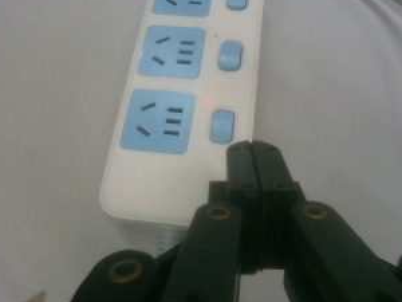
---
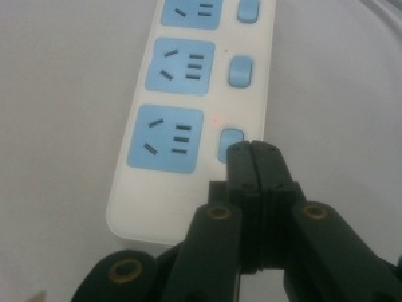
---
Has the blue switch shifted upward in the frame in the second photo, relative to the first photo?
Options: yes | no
yes
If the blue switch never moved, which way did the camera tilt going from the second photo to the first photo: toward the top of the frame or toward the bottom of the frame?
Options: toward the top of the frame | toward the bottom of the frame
toward the top of the frame
